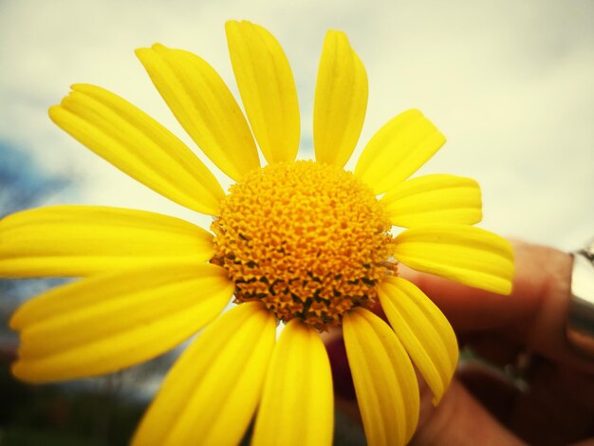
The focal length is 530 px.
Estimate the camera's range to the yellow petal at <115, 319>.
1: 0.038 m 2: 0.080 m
1
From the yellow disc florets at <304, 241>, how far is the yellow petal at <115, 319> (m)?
0.016 m
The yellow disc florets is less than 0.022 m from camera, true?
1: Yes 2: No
2
